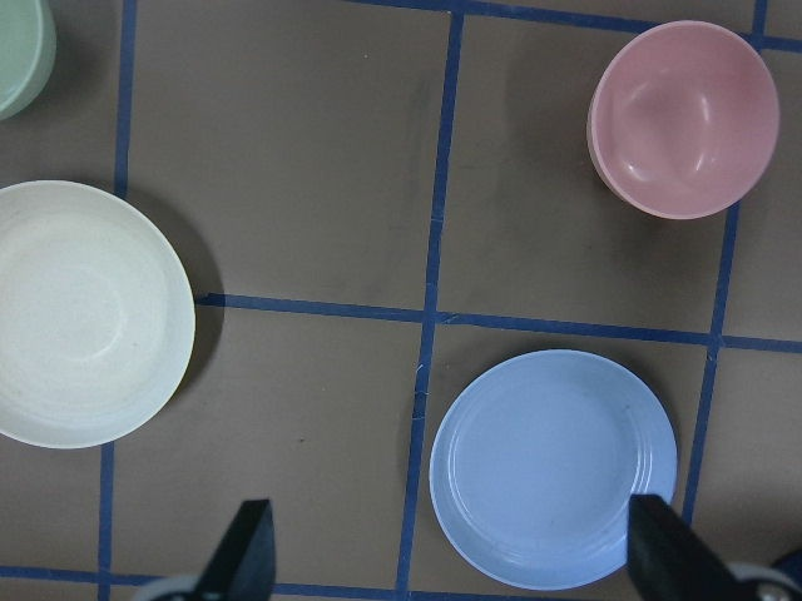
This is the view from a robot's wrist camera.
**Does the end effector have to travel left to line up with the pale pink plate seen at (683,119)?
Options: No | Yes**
No

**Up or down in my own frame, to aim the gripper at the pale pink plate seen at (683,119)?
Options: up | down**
up

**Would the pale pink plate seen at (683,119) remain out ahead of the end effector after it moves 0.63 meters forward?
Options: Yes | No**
No

